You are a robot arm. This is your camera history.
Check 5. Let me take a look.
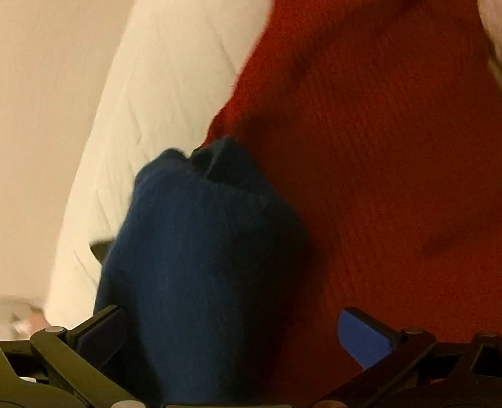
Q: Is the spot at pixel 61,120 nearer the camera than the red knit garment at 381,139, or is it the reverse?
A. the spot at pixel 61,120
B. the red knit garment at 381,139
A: B.
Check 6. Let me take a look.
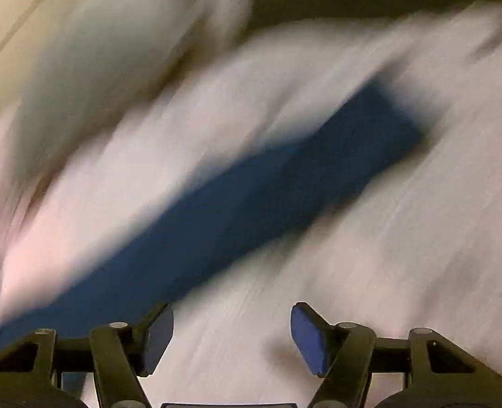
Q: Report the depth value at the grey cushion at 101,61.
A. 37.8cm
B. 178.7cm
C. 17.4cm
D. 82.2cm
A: A.
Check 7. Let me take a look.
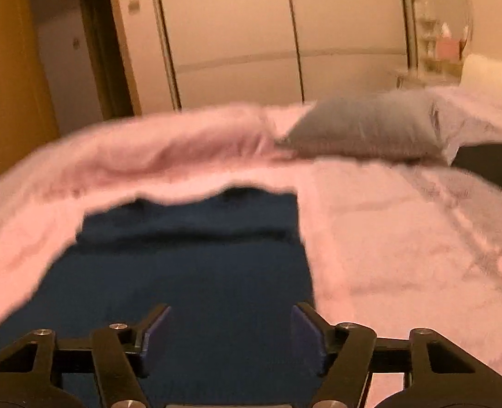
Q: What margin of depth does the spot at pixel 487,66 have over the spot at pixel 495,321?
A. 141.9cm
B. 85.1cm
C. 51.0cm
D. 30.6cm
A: B.
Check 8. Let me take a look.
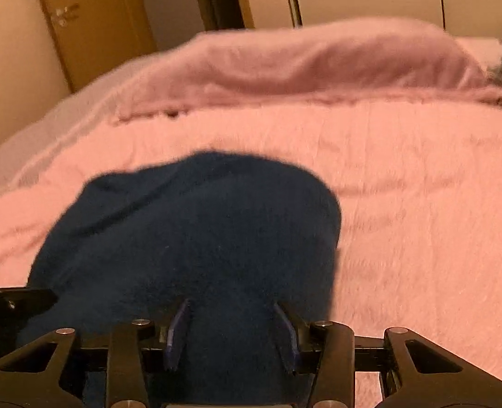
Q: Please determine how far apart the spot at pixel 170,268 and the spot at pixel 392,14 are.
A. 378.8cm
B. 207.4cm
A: B.
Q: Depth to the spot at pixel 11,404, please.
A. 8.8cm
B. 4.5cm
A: B.
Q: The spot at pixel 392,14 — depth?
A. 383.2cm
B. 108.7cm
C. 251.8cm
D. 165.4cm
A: D.
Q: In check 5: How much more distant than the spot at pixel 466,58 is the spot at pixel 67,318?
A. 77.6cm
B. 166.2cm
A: A.
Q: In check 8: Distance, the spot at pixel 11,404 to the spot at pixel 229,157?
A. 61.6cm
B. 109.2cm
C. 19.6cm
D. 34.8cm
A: C.
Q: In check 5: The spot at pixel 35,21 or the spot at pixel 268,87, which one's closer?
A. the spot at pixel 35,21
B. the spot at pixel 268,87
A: B.
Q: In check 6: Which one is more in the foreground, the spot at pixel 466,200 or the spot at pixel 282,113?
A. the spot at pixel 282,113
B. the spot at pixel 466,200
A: B.
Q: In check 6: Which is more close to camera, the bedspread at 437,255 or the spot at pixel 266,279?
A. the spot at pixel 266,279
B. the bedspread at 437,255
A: B.
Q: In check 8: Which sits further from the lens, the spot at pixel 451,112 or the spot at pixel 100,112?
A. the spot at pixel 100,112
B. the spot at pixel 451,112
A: A.
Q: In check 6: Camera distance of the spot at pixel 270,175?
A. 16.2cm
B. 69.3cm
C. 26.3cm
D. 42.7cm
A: C.
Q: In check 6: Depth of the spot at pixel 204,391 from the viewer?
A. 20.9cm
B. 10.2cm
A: A.
